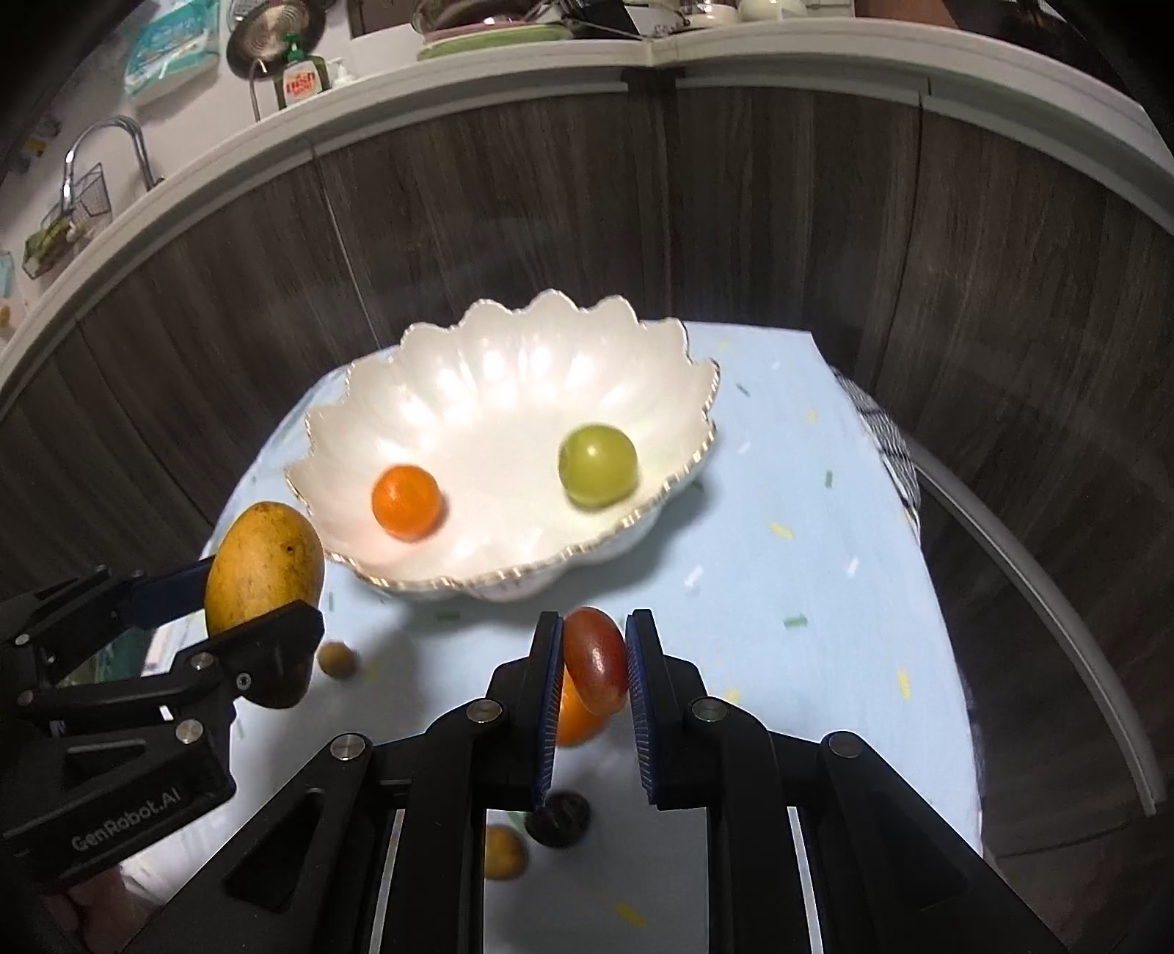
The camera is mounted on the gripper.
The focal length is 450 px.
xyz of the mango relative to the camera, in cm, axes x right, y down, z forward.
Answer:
(-10.6, 2.1, 11.8)
